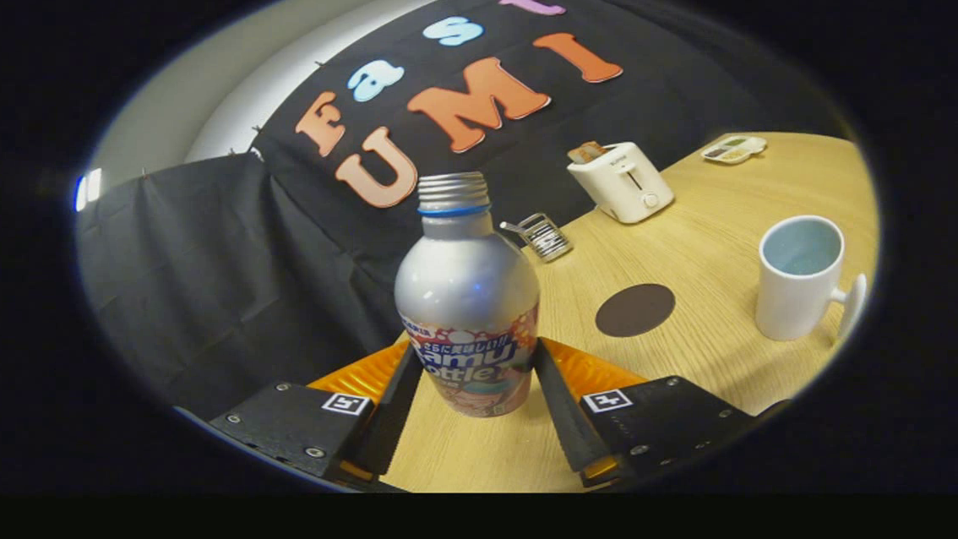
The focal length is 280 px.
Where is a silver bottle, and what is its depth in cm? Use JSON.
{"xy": [465, 294], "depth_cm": 10.3}
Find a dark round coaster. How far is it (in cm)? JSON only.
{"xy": [634, 309], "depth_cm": 29.1}
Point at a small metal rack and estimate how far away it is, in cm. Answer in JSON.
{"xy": [544, 236], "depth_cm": 61.2}
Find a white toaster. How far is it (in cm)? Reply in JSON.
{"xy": [622, 182], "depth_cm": 42.0}
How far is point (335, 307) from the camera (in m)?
1.116
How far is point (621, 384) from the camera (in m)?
0.087
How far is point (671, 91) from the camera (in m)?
0.528
